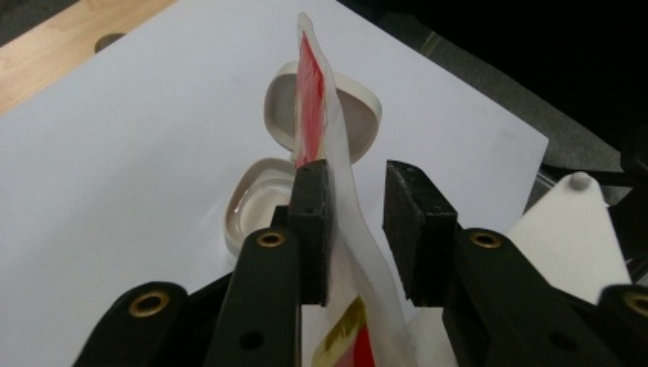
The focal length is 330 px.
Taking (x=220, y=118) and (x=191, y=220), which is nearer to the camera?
(x=191, y=220)

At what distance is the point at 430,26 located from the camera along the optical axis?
1144mm

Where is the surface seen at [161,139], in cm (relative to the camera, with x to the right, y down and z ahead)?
(-16.7, -4.5, 33.9)

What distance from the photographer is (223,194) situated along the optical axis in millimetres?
330

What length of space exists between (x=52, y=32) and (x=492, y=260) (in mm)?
510

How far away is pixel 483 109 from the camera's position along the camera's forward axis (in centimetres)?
44.5

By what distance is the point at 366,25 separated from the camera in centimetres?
46.3

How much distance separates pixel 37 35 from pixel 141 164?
0.717 ft

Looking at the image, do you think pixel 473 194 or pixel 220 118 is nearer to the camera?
pixel 220 118

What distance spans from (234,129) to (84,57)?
19.9 centimetres

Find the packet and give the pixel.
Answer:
[314,98]

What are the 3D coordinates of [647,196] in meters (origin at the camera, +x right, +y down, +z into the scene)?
(0.356, 0.014, 0.363)

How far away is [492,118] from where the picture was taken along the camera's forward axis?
44.2 centimetres

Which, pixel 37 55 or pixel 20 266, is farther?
pixel 37 55

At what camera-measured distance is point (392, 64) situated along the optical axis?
1.453 feet

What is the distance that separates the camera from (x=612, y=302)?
6.2 centimetres

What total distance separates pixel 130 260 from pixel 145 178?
0.079m

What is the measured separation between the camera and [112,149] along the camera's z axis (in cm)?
32.5
